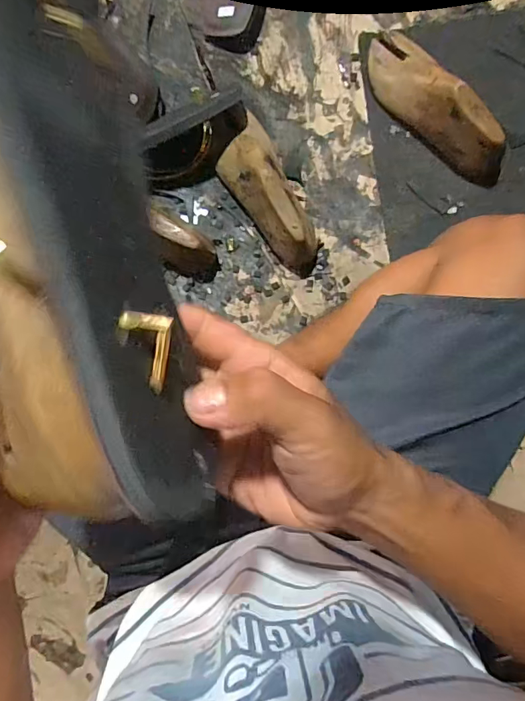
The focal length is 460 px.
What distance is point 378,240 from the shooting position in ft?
2.042

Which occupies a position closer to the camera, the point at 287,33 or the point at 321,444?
the point at 321,444

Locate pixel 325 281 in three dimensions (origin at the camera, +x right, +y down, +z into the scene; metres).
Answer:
(0.085, -0.093, 0.626)

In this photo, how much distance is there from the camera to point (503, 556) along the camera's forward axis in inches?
10.23

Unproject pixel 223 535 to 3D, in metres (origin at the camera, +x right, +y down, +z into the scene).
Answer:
(-0.037, 0.176, 0.436)

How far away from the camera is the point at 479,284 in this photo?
405mm

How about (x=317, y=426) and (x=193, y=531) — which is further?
(x=193, y=531)

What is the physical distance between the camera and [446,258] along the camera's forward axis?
433mm

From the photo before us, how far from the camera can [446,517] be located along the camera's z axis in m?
0.253

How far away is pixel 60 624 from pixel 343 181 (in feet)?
2.312

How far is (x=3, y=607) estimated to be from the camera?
0.787 ft

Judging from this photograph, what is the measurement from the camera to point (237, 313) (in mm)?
629

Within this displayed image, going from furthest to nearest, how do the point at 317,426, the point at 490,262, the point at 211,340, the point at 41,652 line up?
the point at 41,652
the point at 490,262
the point at 211,340
the point at 317,426

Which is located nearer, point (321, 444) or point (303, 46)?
point (321, 444)

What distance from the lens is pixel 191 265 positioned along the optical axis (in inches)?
24.60

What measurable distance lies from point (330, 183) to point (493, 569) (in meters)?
0.516

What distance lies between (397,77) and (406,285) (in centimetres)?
34.5

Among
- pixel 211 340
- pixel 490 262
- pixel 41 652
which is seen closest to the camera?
pixel 211 340

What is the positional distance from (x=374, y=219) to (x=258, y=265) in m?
0.171

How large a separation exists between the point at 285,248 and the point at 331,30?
1.007 feet

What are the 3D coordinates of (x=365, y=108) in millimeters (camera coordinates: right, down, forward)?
(141, -329, 626)

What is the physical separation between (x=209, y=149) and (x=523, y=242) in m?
0.431

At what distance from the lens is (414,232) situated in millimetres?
629
